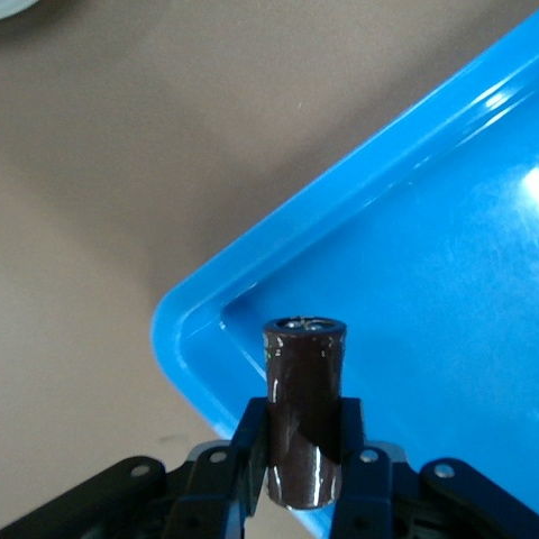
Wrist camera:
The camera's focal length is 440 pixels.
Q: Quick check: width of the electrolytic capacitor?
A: I'd say 2.5 centimeters.
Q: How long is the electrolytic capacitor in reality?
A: I'd put the electrolytic capacitor at 6.3 centimeters.
